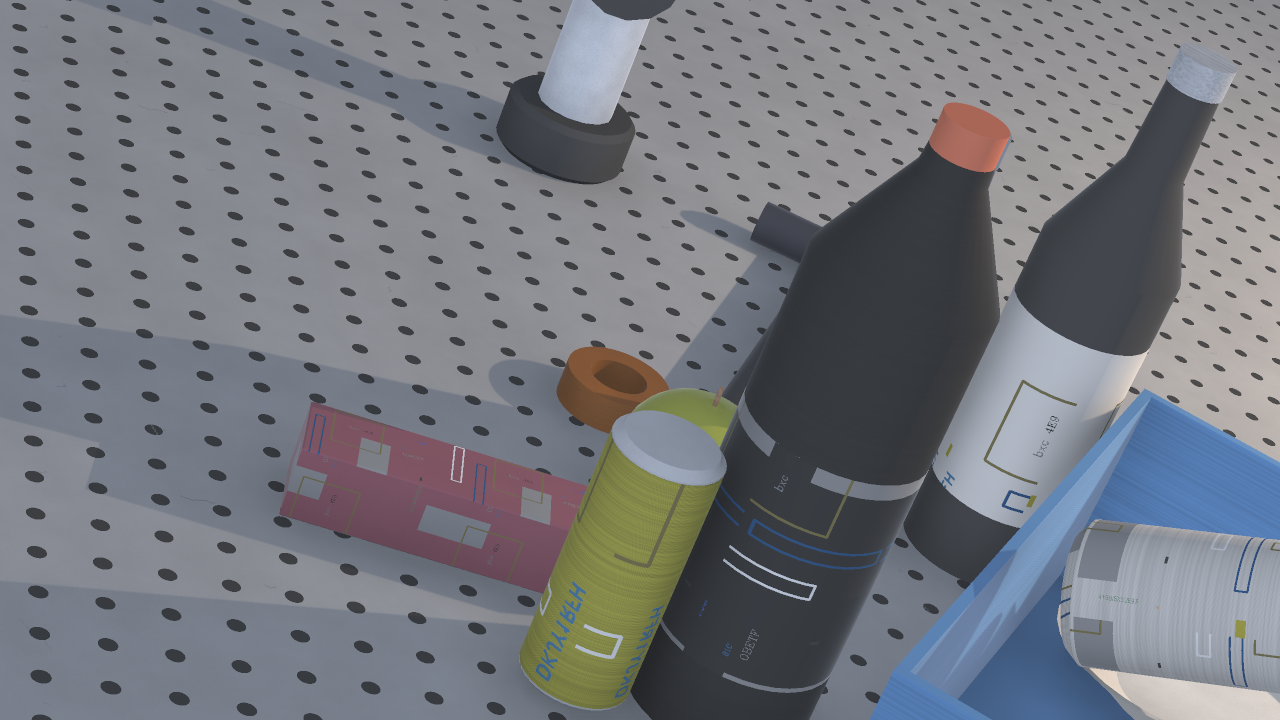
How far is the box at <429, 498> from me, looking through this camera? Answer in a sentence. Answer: Its depth is about 1.34 metres.
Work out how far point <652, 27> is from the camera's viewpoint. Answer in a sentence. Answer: It's 2.04 metres away.
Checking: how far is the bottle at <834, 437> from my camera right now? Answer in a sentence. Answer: Its depth is about 1.23 metres.
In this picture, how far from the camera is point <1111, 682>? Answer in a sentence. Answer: The depth is 1.34 metres.
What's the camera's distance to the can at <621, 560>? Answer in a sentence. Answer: That's 1.25 metres.
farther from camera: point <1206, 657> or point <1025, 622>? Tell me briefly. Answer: Point <1025, 622>.
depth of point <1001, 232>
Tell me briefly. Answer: Looks like 1.95 metres.
